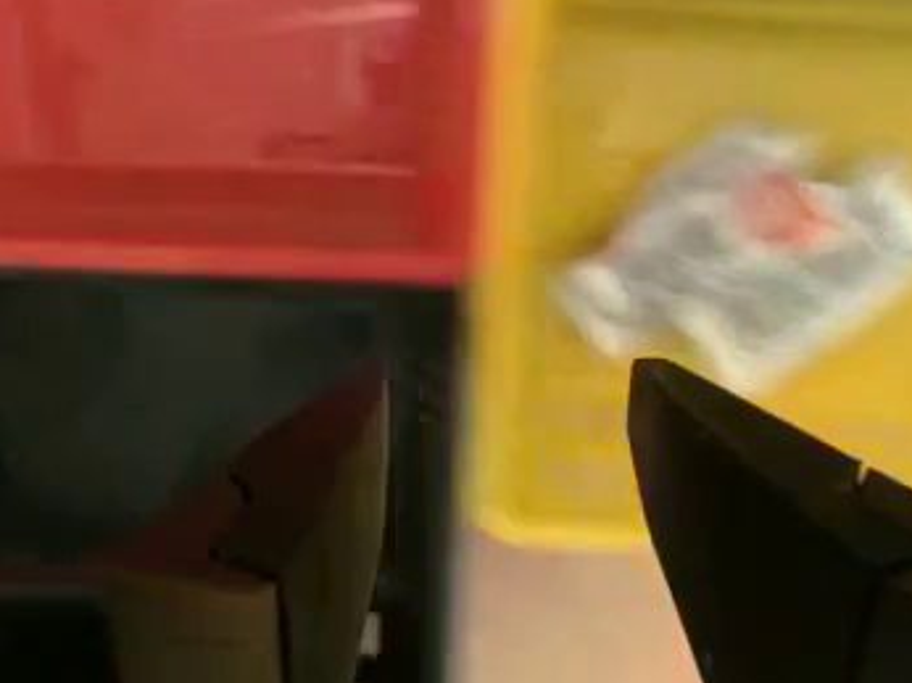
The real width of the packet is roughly 7.6 cm.
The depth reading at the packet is 19.2 cm.
